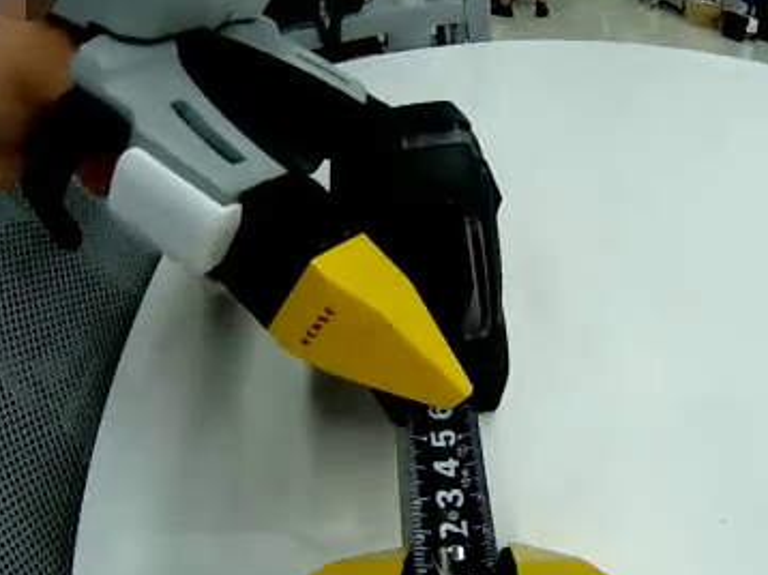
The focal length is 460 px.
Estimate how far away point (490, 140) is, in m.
0.268
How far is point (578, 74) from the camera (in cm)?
34.2
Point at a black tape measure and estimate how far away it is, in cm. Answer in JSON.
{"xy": [449, 518], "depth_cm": 11.5}
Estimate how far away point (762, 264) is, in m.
0.187
